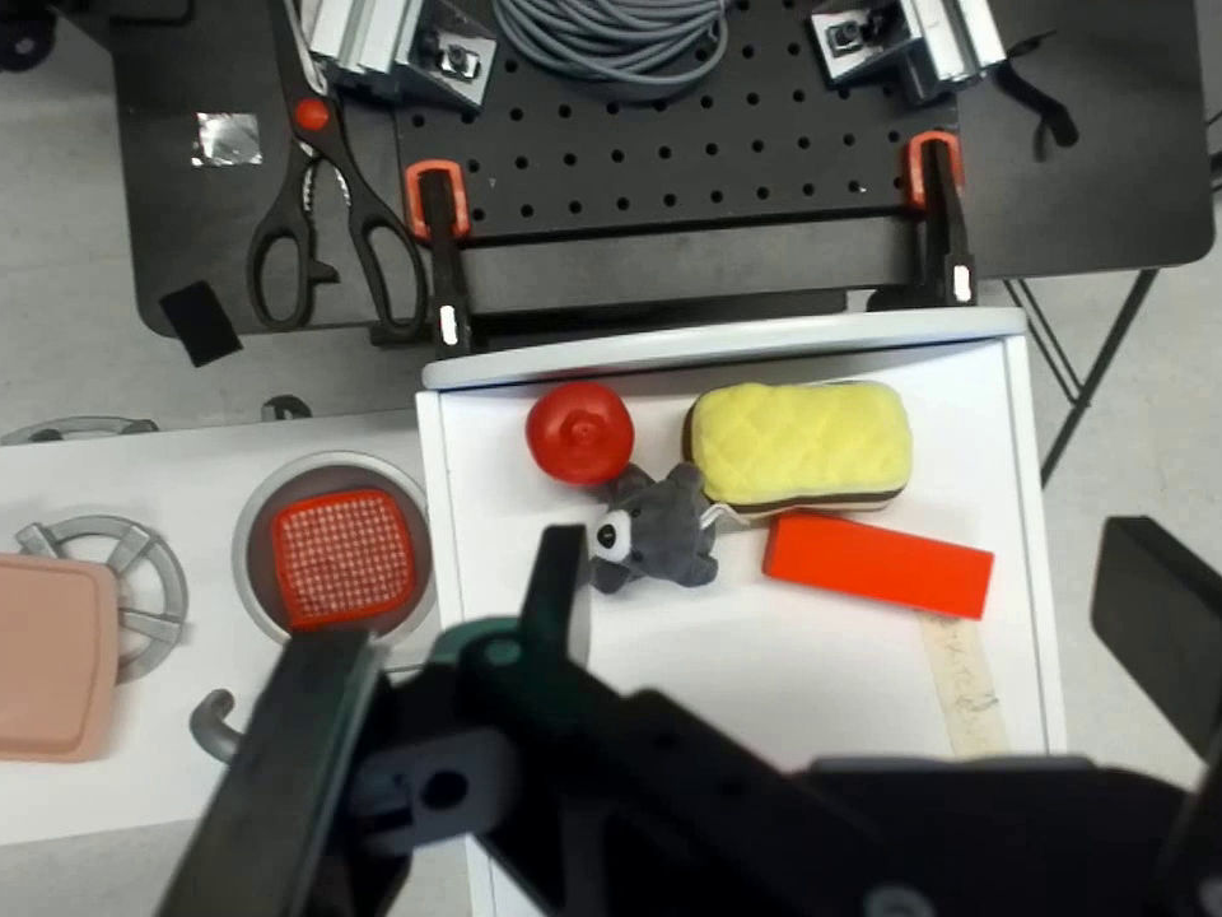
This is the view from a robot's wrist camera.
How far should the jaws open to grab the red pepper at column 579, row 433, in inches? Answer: 1.5 in.
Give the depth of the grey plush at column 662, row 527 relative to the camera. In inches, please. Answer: 13.1 in.
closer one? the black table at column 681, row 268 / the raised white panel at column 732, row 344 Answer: The raised white panel.
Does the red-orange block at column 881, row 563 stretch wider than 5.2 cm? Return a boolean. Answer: False
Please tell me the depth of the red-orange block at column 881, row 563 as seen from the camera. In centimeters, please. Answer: 38.0 cm.
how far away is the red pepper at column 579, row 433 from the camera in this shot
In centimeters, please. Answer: 33.4 cm.
